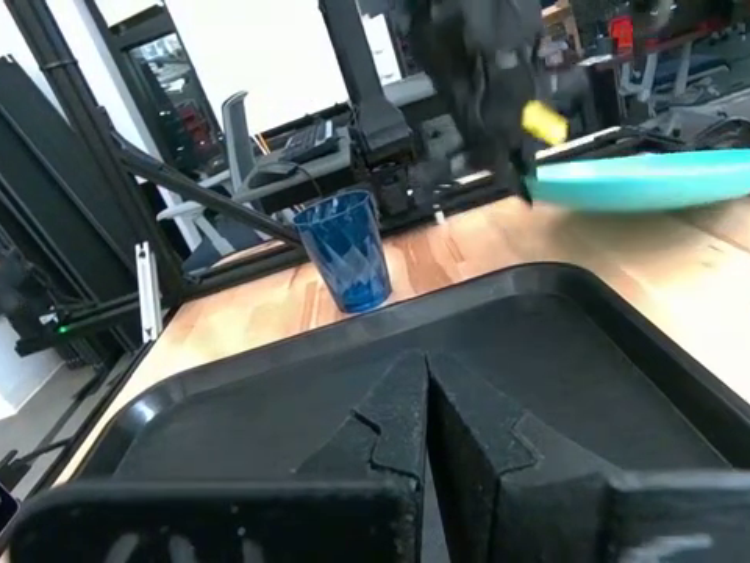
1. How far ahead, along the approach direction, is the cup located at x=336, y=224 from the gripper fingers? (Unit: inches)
14.5 inches
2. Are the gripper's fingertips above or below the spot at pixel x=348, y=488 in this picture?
Above
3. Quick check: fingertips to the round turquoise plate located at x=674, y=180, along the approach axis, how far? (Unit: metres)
0.320 metres
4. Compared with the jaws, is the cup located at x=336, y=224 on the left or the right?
Left
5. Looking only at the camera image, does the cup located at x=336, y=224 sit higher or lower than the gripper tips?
Higher
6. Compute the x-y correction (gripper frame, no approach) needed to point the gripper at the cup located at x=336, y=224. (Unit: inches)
Left 2.0 inches, down 2.4 inches
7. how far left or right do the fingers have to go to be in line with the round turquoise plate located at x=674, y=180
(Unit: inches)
Right 9.1 inches
